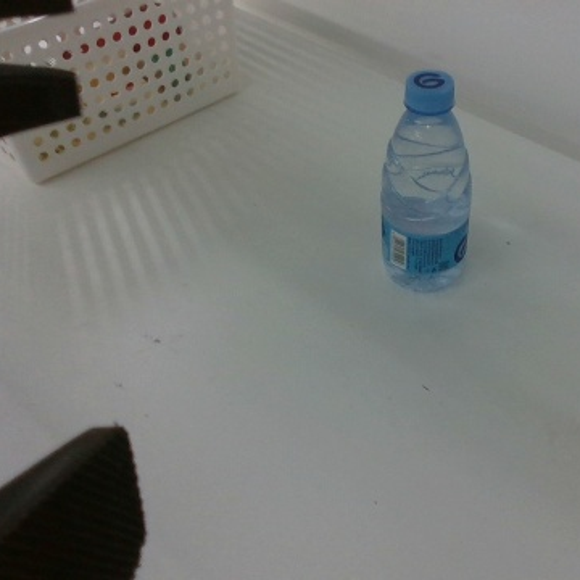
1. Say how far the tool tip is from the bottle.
approx. 40.1cm
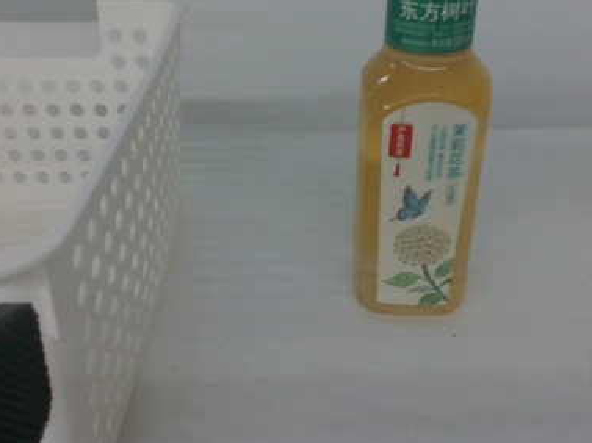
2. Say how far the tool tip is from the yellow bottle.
approx. 21.0cm
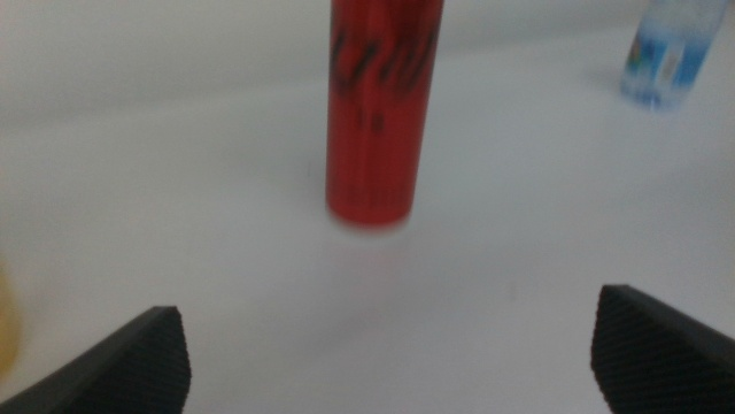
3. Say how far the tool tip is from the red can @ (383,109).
approx. 16.5cm
